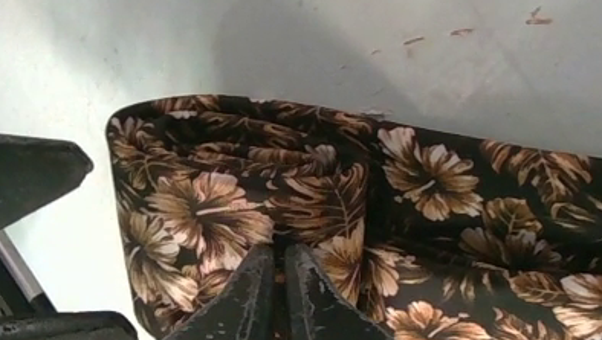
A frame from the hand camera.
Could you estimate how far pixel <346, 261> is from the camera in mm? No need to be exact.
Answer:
147 millimetres
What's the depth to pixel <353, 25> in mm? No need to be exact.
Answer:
146 millimetres
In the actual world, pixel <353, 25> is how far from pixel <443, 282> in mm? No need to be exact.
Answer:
59 millimetres
